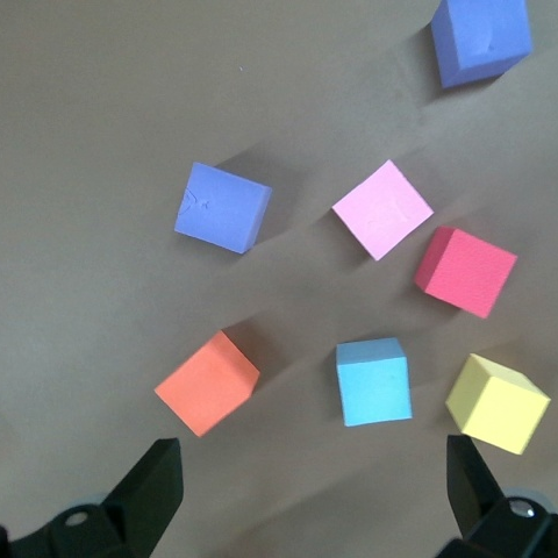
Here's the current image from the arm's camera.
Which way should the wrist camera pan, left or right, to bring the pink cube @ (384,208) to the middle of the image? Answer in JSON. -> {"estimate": "right"}
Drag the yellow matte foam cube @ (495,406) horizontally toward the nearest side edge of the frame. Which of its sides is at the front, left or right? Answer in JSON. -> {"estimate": "right"}
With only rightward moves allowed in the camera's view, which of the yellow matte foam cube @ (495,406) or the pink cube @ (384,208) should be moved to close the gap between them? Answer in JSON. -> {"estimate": "the pink cube"}
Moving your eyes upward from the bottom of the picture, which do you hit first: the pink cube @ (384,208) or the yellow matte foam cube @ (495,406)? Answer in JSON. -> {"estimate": "the yellow matte foam cube"}
